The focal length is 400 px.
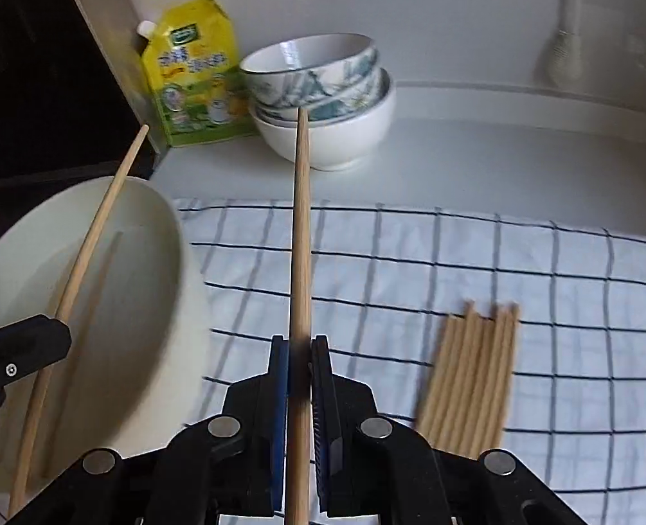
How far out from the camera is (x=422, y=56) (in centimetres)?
36.0

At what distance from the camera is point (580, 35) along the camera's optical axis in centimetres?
27.9

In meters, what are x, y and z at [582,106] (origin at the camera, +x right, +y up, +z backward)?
(0.283, 0.165, -0.336)

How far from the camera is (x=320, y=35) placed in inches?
13.26

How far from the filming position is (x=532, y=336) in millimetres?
244

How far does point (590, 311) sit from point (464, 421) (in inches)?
5.05

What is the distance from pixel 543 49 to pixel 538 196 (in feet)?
0.515

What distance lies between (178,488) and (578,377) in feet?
0.845

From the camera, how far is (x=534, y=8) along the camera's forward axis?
0.281 m

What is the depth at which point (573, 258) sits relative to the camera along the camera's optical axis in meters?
0.249

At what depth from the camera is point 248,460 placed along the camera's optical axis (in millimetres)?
71

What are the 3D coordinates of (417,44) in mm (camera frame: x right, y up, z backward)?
(99, 221, -350)

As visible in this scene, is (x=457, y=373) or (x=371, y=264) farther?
(x=371, y=264)

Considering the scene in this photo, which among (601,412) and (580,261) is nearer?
(601,412)

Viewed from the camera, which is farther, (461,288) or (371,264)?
(371,264)

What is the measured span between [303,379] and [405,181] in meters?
0.282

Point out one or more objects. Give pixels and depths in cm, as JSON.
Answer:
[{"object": "checked cloth", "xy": [583, 335], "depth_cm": 23.4}]

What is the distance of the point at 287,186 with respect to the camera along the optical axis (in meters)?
0.383
